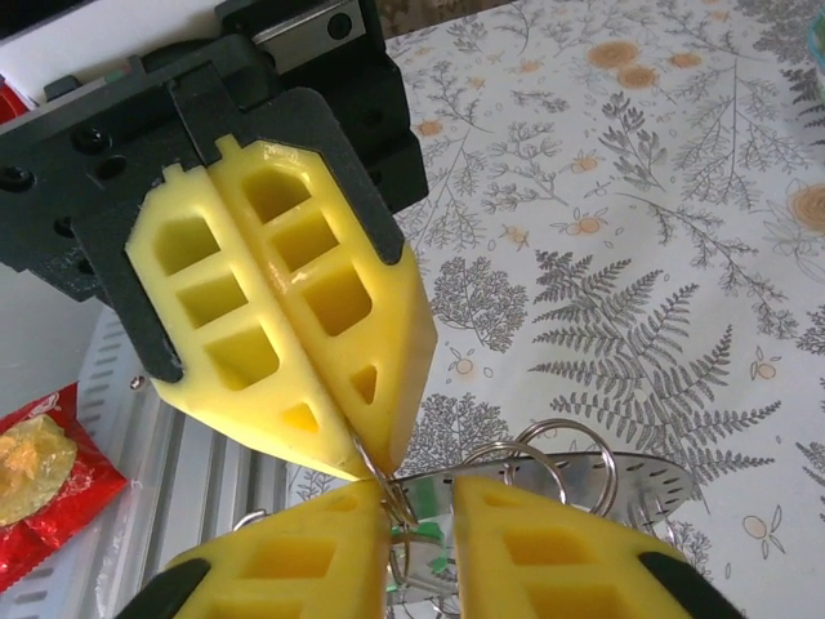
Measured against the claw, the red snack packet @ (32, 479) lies left.
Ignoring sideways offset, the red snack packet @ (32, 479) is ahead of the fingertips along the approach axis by 5.1 inches.
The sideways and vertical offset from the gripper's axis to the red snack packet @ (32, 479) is 7.9 inches left and 4.7 inches down.
